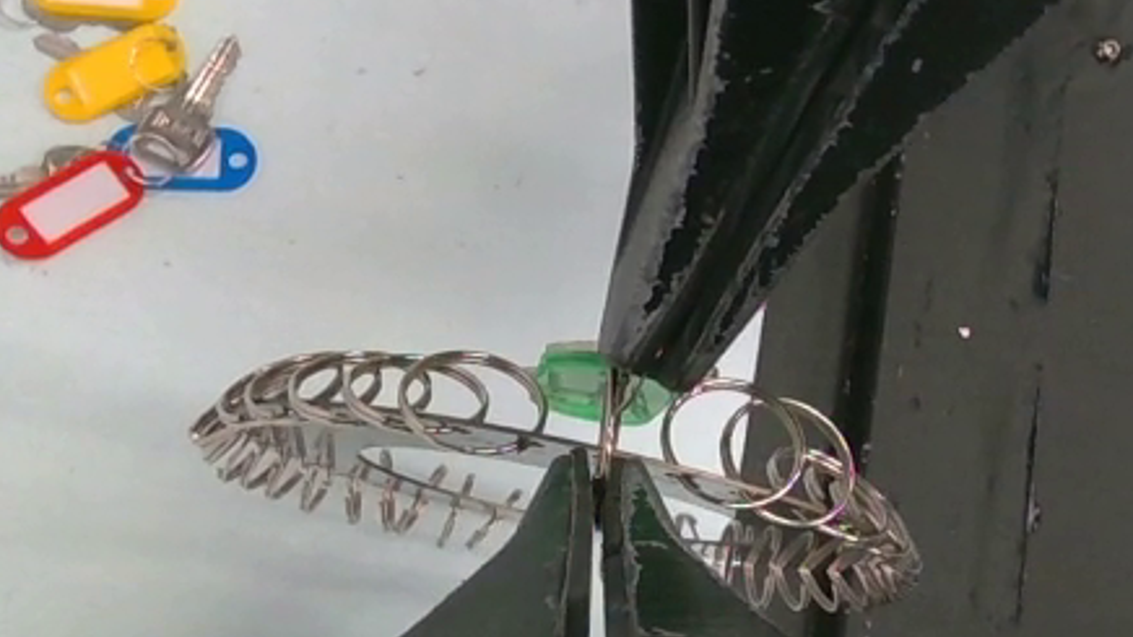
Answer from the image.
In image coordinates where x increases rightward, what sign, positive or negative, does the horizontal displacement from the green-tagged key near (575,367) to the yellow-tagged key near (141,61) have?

Negative.

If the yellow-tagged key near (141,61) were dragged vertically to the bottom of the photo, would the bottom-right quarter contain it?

No.

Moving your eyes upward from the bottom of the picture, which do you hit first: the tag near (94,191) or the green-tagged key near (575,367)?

The green-tagged key.

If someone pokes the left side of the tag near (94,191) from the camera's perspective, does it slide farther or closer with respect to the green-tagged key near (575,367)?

Closer.

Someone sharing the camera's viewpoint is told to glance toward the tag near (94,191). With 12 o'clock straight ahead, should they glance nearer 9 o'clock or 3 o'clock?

9 o'clock.

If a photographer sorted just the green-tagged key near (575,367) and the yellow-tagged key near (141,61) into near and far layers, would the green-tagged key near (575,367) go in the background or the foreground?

The foreground.

